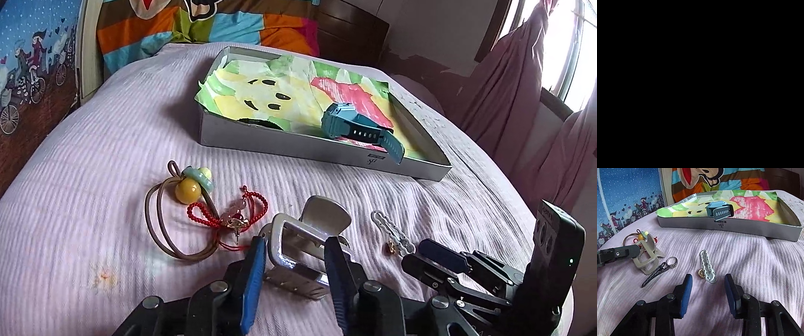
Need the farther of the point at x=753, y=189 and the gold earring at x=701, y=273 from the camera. The point at x=753, y=189
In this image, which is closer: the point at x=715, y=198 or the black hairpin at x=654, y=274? The black hairpin at x=654, y=274
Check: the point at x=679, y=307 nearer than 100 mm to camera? Yes
